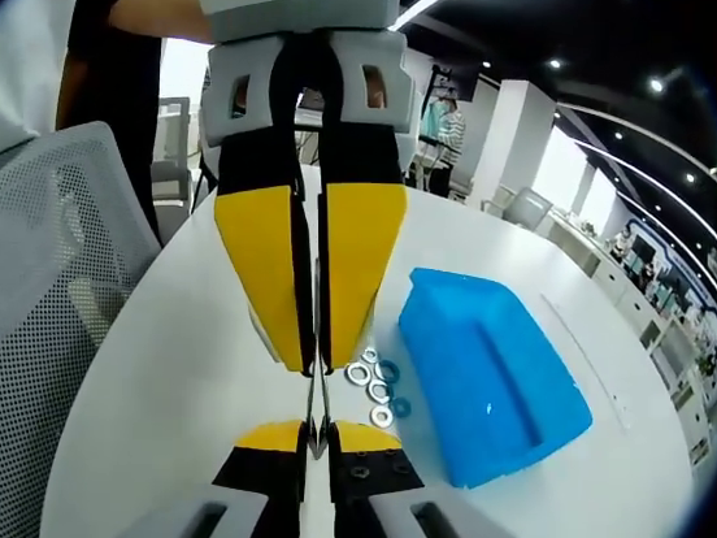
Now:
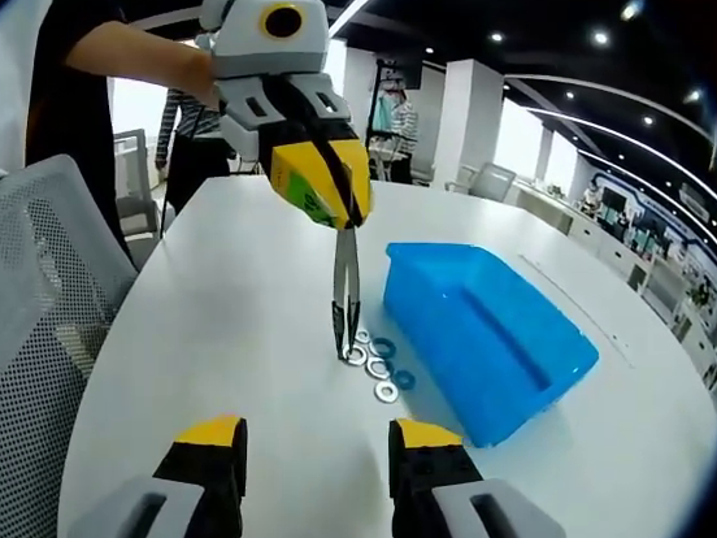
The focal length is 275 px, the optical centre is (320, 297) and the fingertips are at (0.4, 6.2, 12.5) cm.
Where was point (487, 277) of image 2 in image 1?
[504, 318]
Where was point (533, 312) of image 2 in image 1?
[539, 362]
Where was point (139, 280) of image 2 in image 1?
[161, 257]
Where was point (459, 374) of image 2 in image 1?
[454, 413]
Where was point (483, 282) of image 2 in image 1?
[499, 322]
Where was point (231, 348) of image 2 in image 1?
[241, 345]
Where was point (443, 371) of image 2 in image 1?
[440, 406]
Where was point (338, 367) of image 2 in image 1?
[339, 383]
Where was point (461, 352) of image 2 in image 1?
[461, 396]
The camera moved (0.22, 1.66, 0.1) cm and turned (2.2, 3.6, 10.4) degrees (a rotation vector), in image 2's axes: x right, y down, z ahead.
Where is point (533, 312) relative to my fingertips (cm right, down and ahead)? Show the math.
Same point in image 1: (539, 362)
Lens distortion: too large to triangulate
Depth ≈ 18.6 cm
Right of the camera ≈ 18.6 cm
Down from the camera ≈ 1.3 cm
From the fingertips = (right, down, depth) − fingertips = (18.6, 1.3, 18.6) − (0.4, 6.2, 12.5) = (18.2, -4.9, 6.1) cm
Would the fingertips close on that exact spot? no
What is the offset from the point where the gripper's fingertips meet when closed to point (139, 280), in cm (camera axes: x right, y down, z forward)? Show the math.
Same point in image 1: (161, 257)
Lens distortion: too large to triangulate
Depth ≈ 23.5 cm
Right of the camera ≈ -18.3 cm
Down from the camera ≈ -1.8 cm
From the fingertips = (right, down, depth) − fingertips = (-18.3, -1.8, 23.5) − (0.4, 6.2, 12.5) = (-18.7, -8.0, 11.0) cm
Would the fingertips close on that exact spot? no
